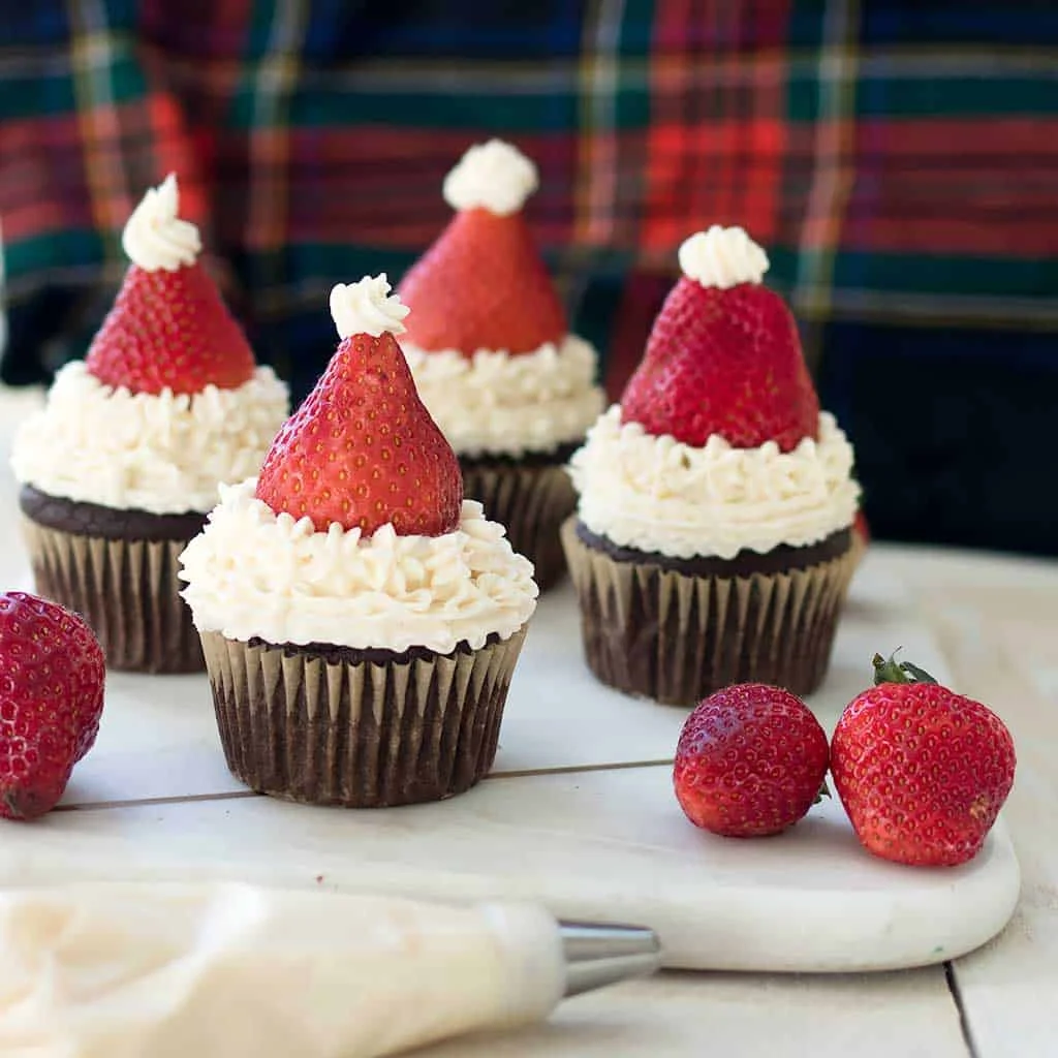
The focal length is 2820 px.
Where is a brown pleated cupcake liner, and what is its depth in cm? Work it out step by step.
Position in the image: (358, 719)
Endpoints: (218, 716), (497, 722)
Size in the image = √((497 - 218)² + (722 - 716)²) = 279 px
Actual size ≈ 5.8 cm
Depth = focal length · actual size / size in the image = 2820 · 5.8 / 279 = 58.6 cm
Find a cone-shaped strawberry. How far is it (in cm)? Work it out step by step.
Position in the image: (365, 434)
Endpoints: (361, 279), (367, 533)
Size in the image = √((367 - 361)² + (533 - 279)²) = 254 px
Actual size ≈ 5.3 cm
Depth = focal length · actual size / size in the image = 2820 · 5.3 / 254 = 58.8 cm
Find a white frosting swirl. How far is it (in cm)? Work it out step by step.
Position in the image: (354, 581)
Endpoints: (183, 568), (535, 593)
Size in the image = √((535 - 183)² + (593 - 568)²) = 353 px
Actual size ≈ 7.3 cm
Depth = focal length · actual size / size in the image = 2820 · 7.3 / 353 = 58.3 cm
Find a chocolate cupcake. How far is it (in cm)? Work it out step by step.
Position in the image: (359, 593)
Endpoints: (359, 284), (359, 805)
Size in the image = 805 - 284 = 521 px
Actual size ≈ 10.8 cm
Depth = focal length · actual size / size in the image = 2820 · 10.8 / 521 = 58.5 cm
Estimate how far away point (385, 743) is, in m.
0.59
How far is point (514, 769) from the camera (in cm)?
61.1
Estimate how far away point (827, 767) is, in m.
0.57
